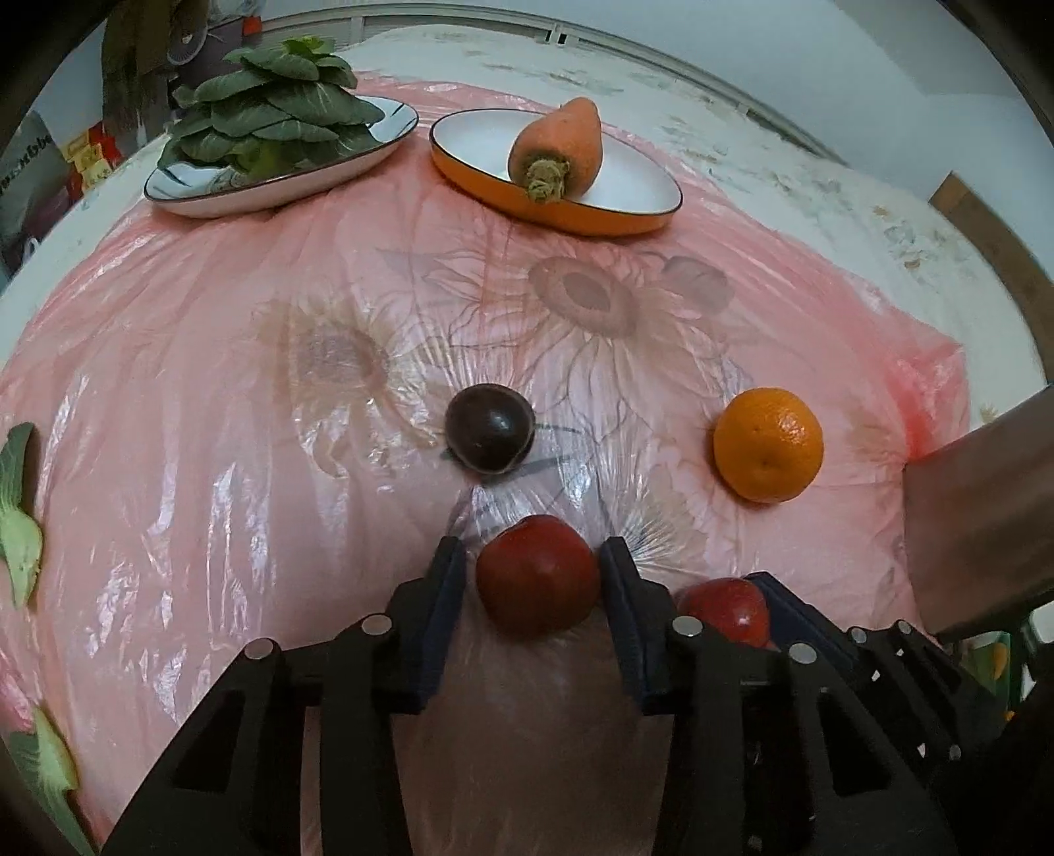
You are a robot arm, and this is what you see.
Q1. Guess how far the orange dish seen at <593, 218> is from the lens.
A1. Roughly 18.1 cm from the viewpoint.

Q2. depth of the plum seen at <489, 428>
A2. It's about 10.7 cm away.

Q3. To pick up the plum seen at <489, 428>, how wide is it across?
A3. 2.6 cm or so.

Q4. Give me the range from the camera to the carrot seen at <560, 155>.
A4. The carrot seen at <560, 155> sits about 15.8 cm away.

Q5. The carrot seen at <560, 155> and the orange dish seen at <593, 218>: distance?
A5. Estimated: 3.8 cm.

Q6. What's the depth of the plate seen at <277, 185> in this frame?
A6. The camera is 13.5 cm from the plate seen at <277, 185>.

